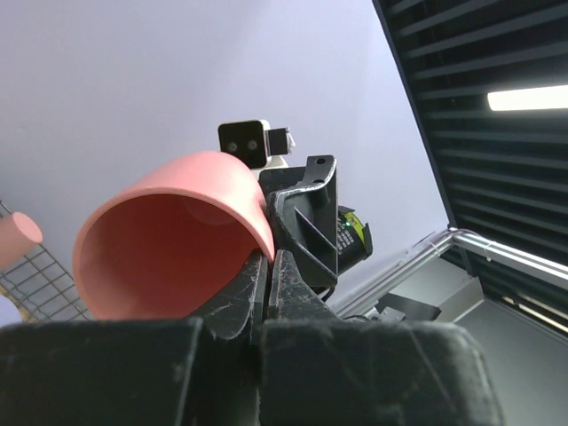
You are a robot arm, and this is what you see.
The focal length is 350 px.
Nearer to camera: the spot at pixel (513,19), or the spot at pixel (459,88)?
Answer: the spot at pixel (513,19)
Distance between the spot at pixel (182,135) and the spot at pixel (237,327) please
Answer: 69.9 cm
Estimate depth: the spot at pixel (532,163).
Answer: 214.2 cm
From the spot at pixel (513,19), how far is the spot at pixel (9,244)?
Answer: 224.7 cm
